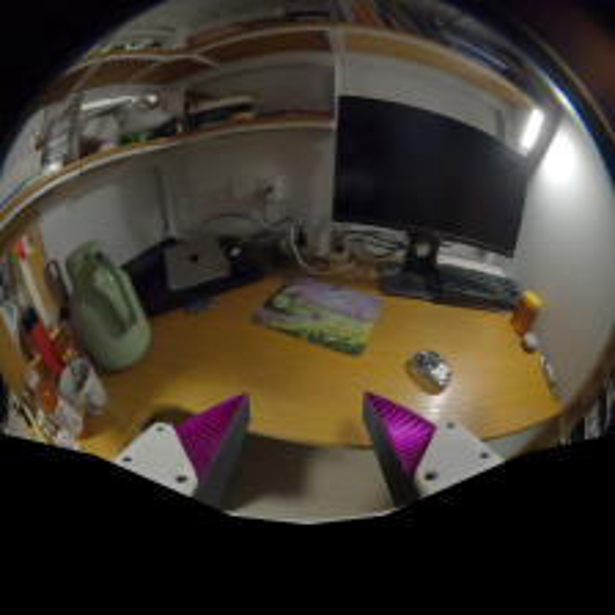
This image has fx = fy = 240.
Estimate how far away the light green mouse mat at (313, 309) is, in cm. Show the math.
Real span: about 26.2 cm
Endpoints: (272, 296), (371, 329)
Span in the image = sqrt((371 - 272)^2 + (329 - 296)^2) = 104 px
Depth = focal length * real span / span in the image = 240 * 26.2 / 104 = 60.5 cm
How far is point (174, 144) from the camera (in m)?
0.45
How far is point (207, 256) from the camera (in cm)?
67.9
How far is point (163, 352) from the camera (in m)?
0.45
